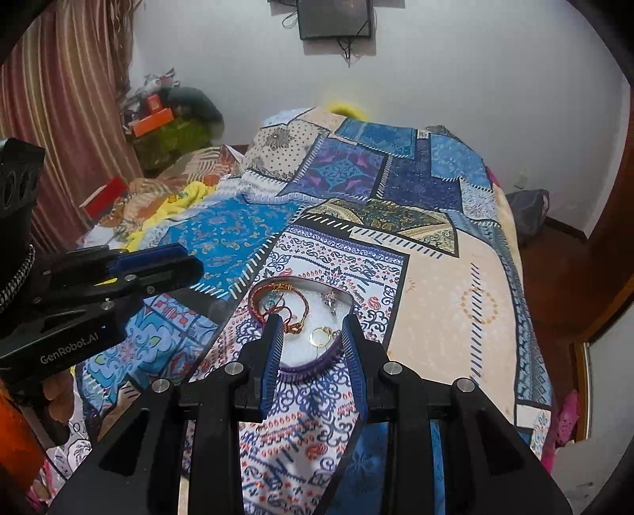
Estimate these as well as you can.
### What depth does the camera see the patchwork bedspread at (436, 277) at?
approximately 11 in

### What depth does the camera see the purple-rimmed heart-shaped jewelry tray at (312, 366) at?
approximately 7 in

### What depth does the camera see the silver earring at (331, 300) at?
approximately 9 in

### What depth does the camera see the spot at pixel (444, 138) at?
approximately 24 in

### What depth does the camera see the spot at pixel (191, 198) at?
approximately 25 in

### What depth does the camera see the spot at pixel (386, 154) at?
approximately 25 in

